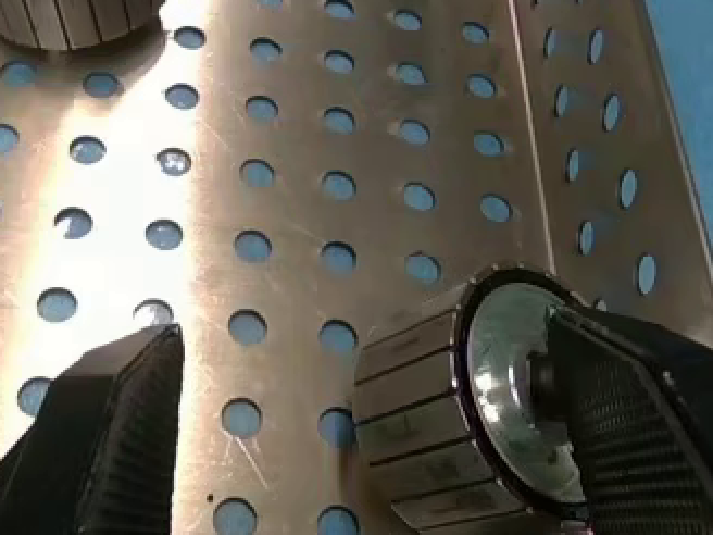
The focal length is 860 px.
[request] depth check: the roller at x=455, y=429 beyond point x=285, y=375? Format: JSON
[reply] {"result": false}
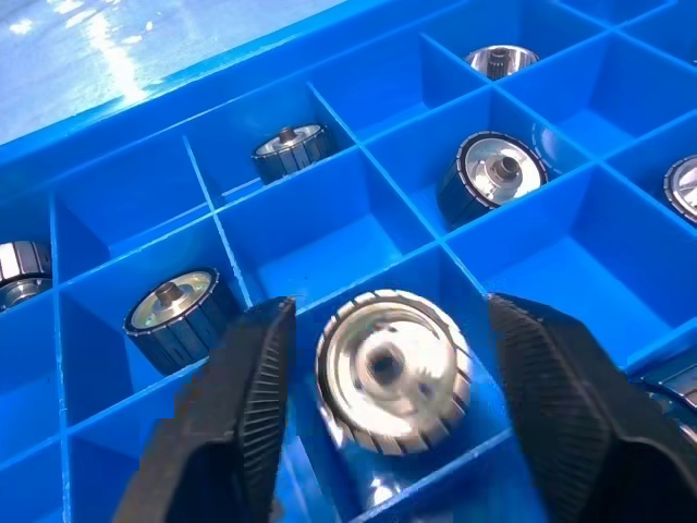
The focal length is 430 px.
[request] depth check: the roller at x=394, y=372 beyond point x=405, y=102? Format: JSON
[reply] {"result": false}
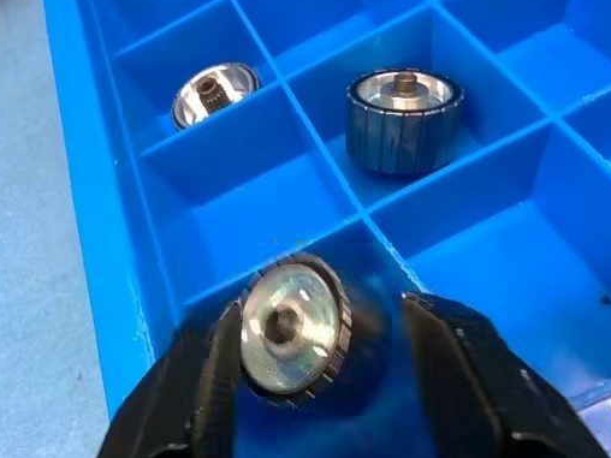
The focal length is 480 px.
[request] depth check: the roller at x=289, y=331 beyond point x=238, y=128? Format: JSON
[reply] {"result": false}
